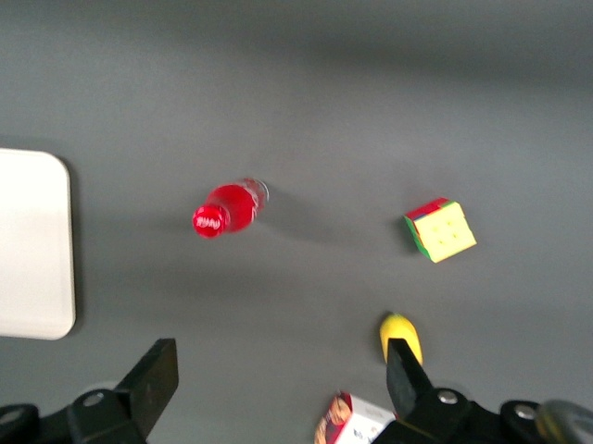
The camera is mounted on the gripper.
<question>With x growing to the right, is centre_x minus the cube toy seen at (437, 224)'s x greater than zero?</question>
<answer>No</answer>
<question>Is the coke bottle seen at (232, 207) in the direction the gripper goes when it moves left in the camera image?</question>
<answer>Yes</answer>
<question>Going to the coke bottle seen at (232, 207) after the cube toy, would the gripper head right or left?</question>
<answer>Left</answer>
